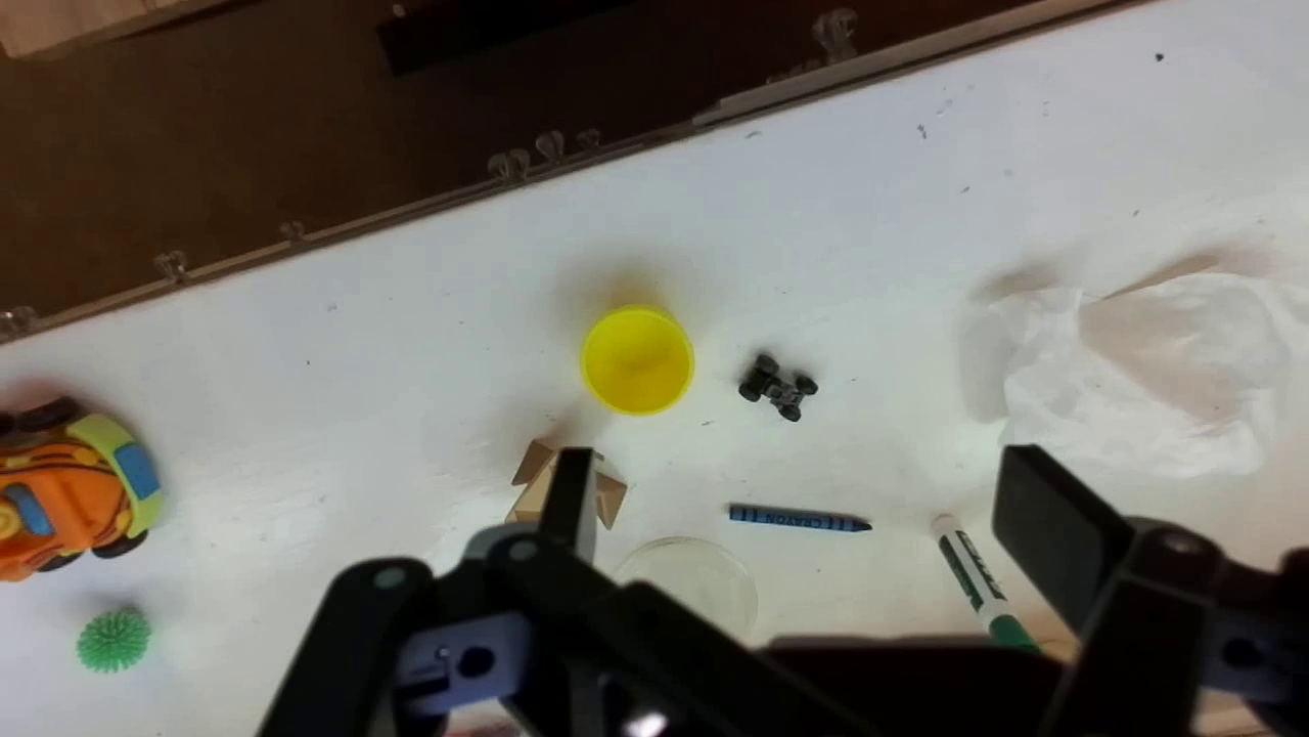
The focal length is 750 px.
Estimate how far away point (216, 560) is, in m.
0.483
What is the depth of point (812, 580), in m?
0.471
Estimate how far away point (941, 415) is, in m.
0.428
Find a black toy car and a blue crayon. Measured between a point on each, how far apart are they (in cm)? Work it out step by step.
Black toy car: at (780, 388), depth ~ 41.1 cm
Blue crayon: at (799, 519), depth ~ 45.0 cm
Offset across the image ~ 8.1 cm
Depth offset = 45.0 - 41.1 = 3.9 cm
Distance = sqrt(offset across the image**2 + depth offset**2) = sqrt(8.1**2 + 3.9**2) = 9.0 cm
